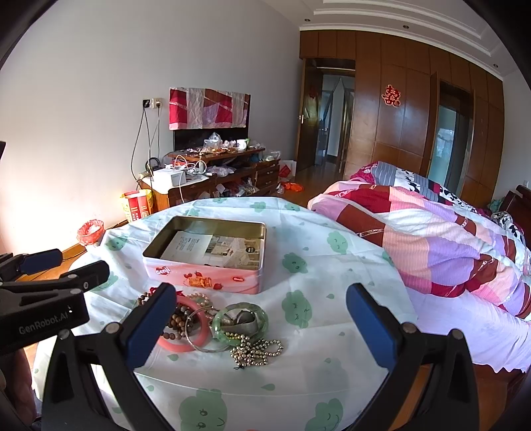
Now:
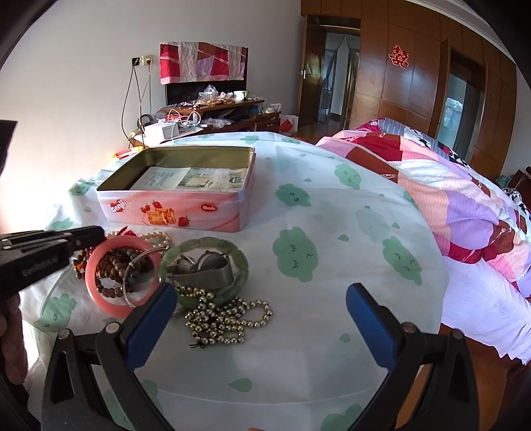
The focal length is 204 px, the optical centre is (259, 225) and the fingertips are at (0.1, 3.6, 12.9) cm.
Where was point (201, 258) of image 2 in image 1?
[238, 315]
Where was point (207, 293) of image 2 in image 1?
[246, 337]
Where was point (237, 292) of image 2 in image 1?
[261, 335]
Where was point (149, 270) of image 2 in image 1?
[197, 321]
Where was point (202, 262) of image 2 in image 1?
[239, 318]
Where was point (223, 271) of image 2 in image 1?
[253, 323]
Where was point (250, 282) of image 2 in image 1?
[269, 329]
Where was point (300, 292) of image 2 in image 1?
[300, 334]
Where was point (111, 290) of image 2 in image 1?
[171, 335]
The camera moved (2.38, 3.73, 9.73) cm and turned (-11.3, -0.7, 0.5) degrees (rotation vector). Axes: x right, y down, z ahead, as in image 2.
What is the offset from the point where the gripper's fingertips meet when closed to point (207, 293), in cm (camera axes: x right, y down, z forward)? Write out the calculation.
Same point in image 1: (246, 337)
Lens distortion: significant, but it mostly cancels in the depth
Corrected for the turn = (246, 337) rotated by (11.3, 0.7, -0.5) degrees = (250, 289)
Disparity in x = 250 − 207 = 43 px
Pixels from centre = 250 − 259 = -9 px
Depth = (focal length × move right − pixels from centre × move ahead) / disparity = (204 × 2.38 − (-9) × 9.73) / 43 = (485.52 − (-87.57)) / 43 = 573.09 / 43 = 13.3 cm
Right of the camera ≈ -3.6 cm
Down from the camera ≈ 4.7 cm
Offset = (right, down, depth) − fingertips = (-3.6, 4.7, 13.3) − (0.1, 3.6, 12.9) = (-3.7, 1.1, 0.4) cm
Between the fingers? maybe
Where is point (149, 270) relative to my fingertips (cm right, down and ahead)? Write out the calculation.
Same point in image 1: (197, 321)
Lens distortion: too large to triangulate
Depth by eye ≈ 16.6 cm
Right of the camera ≈ -10.2 cm
Down from the camera ≈ 4.1 cm
Offset = (right, down, depth) − fingertips = (-10.2, 4.1, 16.6) − (0.1, 3.6, 12.9) = (-10.3, 0.5, 3.7) cm
Between the fingers? no
